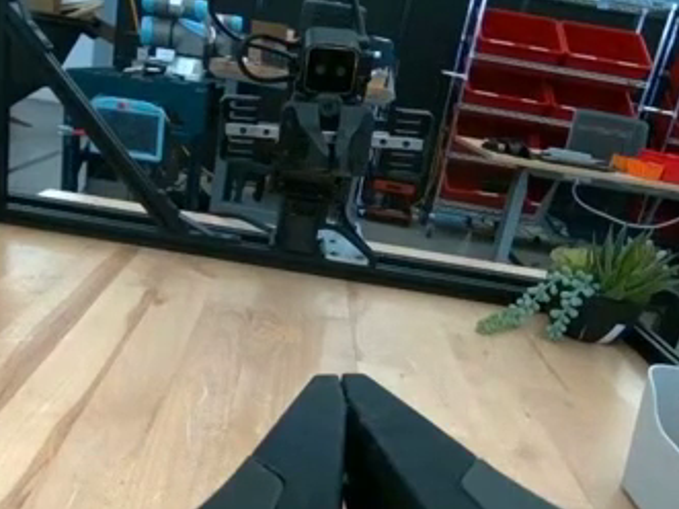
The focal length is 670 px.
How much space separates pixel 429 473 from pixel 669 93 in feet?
15.046

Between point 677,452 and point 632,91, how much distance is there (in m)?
4.094

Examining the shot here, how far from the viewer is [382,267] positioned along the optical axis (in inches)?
30.43

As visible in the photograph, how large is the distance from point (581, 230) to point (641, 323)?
10.322 feet

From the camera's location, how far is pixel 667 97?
4.133 m

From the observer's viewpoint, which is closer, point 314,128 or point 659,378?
point 659,378

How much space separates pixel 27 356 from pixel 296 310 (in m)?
0.261

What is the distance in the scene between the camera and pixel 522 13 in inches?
156.79

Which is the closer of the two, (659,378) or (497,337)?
(659,378)

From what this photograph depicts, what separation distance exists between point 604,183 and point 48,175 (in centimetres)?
255.0

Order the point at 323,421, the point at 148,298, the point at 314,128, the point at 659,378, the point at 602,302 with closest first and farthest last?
the point at 323,421, the point at 659,378, the point at 314,128, the point at 148,298, the point at 602,302

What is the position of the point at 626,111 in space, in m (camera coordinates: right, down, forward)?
(1.657, -0.825, 4.101)

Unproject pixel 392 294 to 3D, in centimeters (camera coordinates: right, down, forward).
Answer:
(5.7, 4.5, 74.3)

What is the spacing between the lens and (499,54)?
3.983 metres

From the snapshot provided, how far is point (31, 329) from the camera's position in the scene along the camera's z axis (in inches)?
19.59

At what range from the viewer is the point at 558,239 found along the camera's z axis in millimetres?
3736

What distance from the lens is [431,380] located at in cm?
55.2

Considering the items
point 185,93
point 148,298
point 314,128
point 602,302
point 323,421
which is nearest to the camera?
point 323,421

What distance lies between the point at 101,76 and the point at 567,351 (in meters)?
2.410

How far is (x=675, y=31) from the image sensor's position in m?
4.124

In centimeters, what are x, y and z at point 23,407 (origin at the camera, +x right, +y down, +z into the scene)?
(-19.9, 9.6, 39.7)

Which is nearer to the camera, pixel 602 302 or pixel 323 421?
pixel 323 421

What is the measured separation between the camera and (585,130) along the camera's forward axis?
3.535 m
